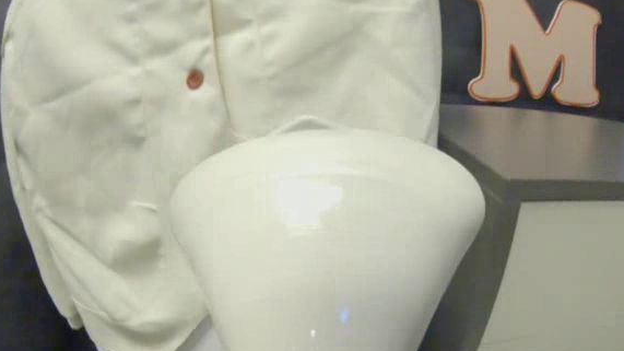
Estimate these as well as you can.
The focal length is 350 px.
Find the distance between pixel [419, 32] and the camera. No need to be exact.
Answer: about 21 cm
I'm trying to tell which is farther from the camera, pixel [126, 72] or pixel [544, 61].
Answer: pixel [544, 61]
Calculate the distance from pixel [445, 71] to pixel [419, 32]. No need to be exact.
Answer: about 40 cm
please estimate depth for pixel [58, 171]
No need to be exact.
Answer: about 22 cm
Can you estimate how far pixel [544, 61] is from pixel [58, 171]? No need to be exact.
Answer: about 74 cm
